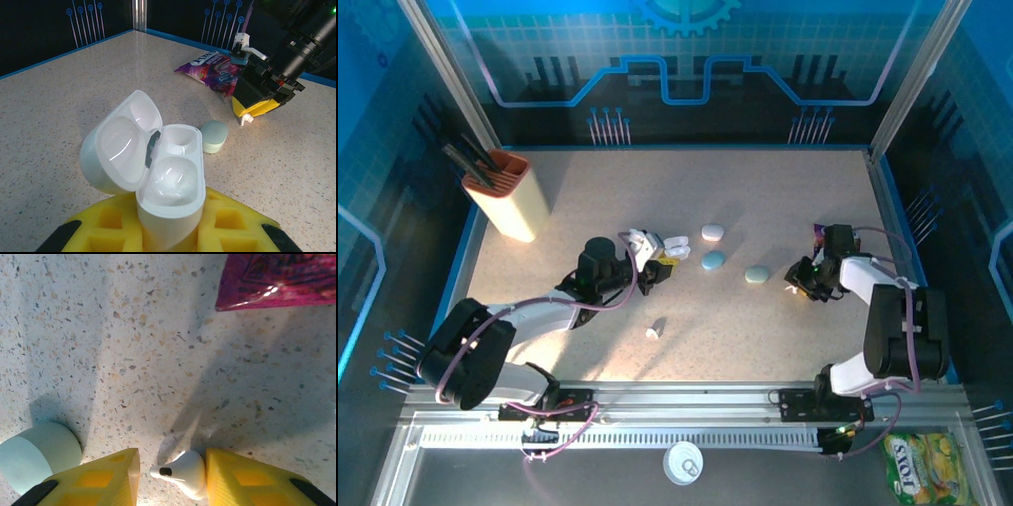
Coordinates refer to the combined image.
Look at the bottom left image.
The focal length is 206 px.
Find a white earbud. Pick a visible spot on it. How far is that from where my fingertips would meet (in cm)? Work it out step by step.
Where the fingertips would meet: pixel (171, 458), depth ≈ 9.3 cm
White earbud: pixel (184, 474), depth ≈ 8.4 cm
Ahead = object depth - fingertip depth = 8.4 - 9.3 = -0.9 cm
Right of the fingertips ≈ 0.5 cm
Down from the fingertips ≈ 0.4 cm
Straight-line distance = √(ahead² + right² + down²) = √((-0.9)² + 0.5² + 0.4²) = 1.1 cm
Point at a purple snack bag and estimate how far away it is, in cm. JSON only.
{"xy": [278, 280], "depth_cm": 4.6}
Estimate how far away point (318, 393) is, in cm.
6.8
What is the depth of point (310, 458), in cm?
7.6
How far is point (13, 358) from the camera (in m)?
0.133
